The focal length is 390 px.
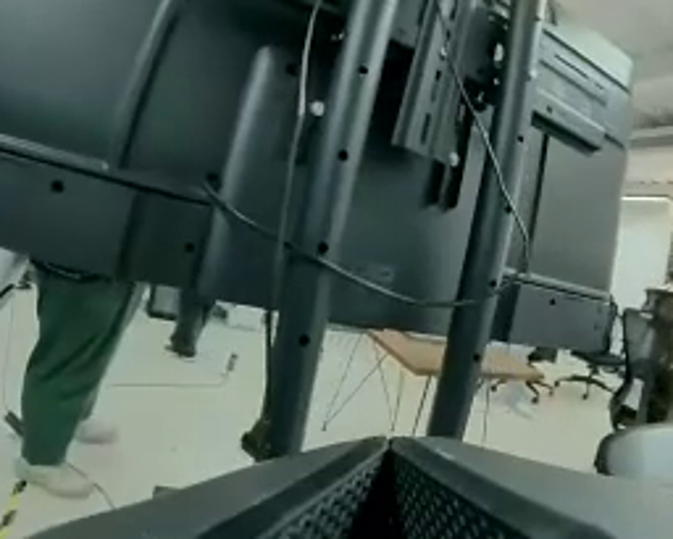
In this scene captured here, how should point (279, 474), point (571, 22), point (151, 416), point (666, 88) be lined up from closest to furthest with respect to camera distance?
point (279, 474) → point (571, 22) → point (151, 416) → point (666, 88)

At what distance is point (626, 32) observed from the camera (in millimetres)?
2221

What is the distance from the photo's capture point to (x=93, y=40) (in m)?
0.404

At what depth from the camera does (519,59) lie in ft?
1.425

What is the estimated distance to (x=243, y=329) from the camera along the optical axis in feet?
12.888

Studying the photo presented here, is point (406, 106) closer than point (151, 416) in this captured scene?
Yes

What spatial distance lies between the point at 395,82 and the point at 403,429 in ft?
7.519

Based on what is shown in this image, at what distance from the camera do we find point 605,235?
0.699 meters

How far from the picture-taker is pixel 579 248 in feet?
2.200

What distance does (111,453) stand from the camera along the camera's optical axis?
156.3cm

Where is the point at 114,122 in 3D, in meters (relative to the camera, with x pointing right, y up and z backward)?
(-0.263, 0.165, -0.424)

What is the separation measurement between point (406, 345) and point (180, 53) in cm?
136.8

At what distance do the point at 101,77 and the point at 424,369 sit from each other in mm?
1242

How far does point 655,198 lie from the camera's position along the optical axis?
13.762ft

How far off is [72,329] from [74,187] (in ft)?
3.250

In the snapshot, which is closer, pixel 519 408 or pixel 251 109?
pixel 251 109

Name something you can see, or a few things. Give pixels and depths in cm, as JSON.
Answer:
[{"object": "stand", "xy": [445, 98], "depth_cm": 45.1}]

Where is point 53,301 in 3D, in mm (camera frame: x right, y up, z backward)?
(-886, -110, -1147)
